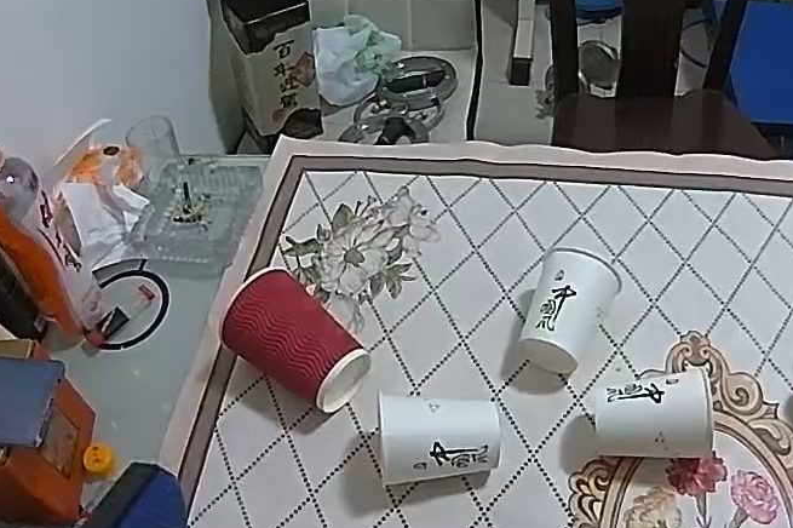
If x runs from the photo's left edge rightward, is the red ribbed cup @ [281, 328]'s x minus the white paper cup @ [576, 290]'s x negative?
Yes
After a horizontal flip of the picture, would the red ribbed cup @ [281, 328] sit further to the right or left than the white paper cup @ [576, 290]?
Right
